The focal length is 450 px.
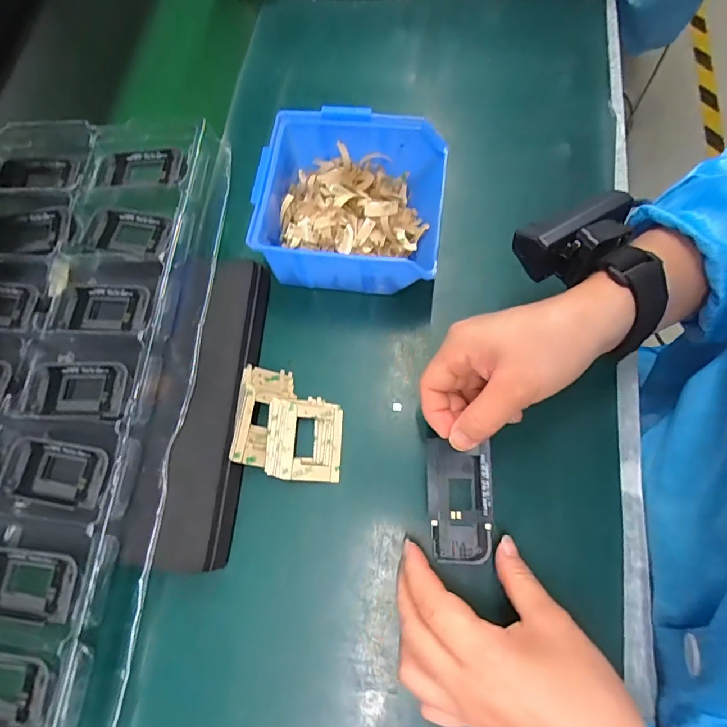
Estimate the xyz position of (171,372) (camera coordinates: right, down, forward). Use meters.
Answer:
(-0.134, 0.006, 0.312)

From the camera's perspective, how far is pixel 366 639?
288 mm

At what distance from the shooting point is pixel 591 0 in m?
0.464

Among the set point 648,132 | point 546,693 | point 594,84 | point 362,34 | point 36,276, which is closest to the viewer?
point 546,693

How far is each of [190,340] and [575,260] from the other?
261mm

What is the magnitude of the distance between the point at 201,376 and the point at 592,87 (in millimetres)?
434

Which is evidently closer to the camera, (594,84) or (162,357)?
(162,357)

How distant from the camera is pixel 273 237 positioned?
350 mm

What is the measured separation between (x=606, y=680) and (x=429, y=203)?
346 millimetres

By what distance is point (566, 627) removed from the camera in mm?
236

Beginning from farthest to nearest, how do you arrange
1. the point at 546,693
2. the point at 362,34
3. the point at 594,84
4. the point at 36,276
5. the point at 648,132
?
the point at 648,132 → the point at 362,34 → the point at 594,84 → the point at 36,276 → the point at 546,693

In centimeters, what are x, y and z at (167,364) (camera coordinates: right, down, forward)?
(-13.7, 0.1, 31.3)

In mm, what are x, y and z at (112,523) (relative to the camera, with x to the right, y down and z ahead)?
(-158, 101, 282)

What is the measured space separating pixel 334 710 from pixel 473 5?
2.144 feet

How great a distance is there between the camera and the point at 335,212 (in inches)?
13.41

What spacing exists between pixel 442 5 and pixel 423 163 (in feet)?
0.846

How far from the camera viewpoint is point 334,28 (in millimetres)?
472

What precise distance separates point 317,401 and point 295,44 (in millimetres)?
378

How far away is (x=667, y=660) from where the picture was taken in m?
0.261

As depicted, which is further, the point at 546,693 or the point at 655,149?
the point at 655,149

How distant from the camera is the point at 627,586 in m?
0.287

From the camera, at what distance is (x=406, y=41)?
0.486 metres

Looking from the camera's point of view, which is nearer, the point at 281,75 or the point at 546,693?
the point at 546,693
